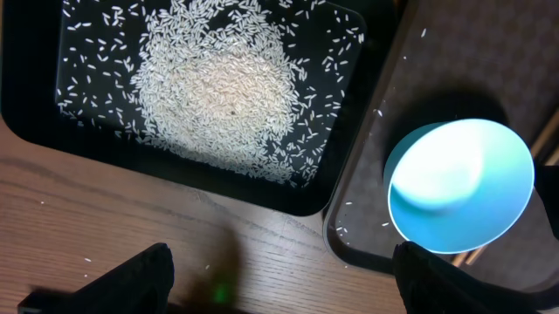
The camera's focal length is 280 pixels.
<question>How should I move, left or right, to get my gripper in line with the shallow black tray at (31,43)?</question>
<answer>Looks like left.</answer>
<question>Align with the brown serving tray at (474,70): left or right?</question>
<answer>From what I can see, right.</answer>
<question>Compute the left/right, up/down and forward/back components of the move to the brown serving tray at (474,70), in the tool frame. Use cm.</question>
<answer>It's 17.2 centimetres right, 3.2 centimetres up and 18.8 centimetres forward in the gripper's frame.</answer>
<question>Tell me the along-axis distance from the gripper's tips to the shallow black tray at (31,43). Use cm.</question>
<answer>16.8 centimetres in the pointing direction.</answer>
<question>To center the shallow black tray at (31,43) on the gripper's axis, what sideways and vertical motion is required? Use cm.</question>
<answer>Shift 19.7 centimetres left and 5.6 centimetres up.</answer>
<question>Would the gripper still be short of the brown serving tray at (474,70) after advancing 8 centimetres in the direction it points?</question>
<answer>Yes</answer>
